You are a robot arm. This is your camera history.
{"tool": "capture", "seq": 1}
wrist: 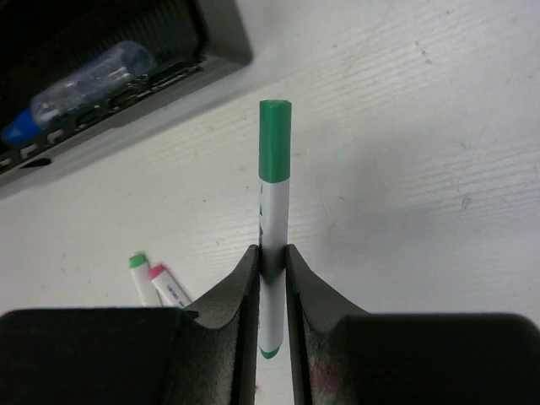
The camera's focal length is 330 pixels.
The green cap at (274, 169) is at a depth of 12.8 centimetres.
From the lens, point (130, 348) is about 3.2 centimetres away.
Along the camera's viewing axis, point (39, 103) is 21.1 centimetres out.
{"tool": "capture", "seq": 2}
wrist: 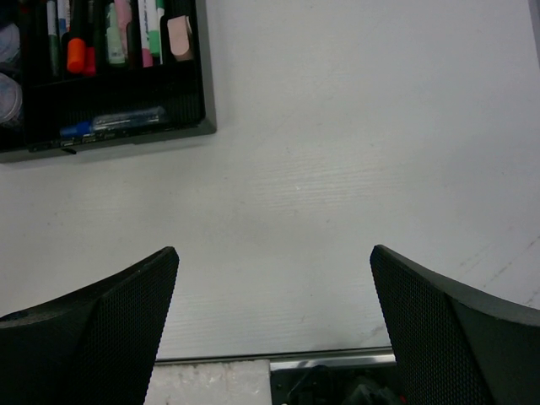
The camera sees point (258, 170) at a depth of 40.4 centimetres.
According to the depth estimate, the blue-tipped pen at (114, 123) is 38.8 centimetres from the camera.
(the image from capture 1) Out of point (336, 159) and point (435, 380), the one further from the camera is point (336, 159).
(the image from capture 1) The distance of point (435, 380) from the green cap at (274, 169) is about 10.4 centimetres.
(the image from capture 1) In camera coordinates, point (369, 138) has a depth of 17.9 centimetres.
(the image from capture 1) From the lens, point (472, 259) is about 17.8 centimetres away.
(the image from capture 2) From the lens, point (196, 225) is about 40.5 centimetres away.
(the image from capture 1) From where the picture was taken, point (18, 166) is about 20.7 centimetres away.
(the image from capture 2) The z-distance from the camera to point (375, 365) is 36.6 centimetres.
